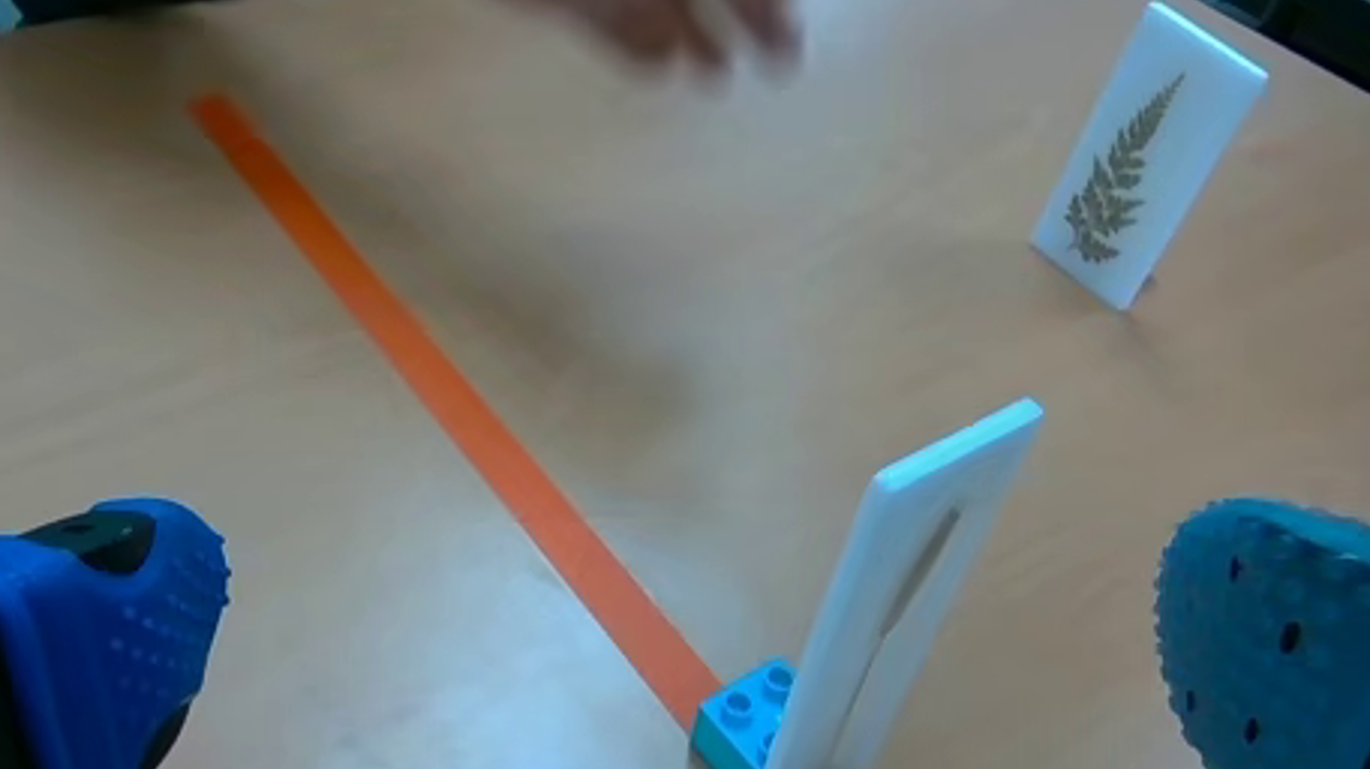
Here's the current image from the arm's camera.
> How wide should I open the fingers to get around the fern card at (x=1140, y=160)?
0.05 metres
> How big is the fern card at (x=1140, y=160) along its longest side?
0.11 metres
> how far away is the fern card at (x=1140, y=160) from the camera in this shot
0.48 metres
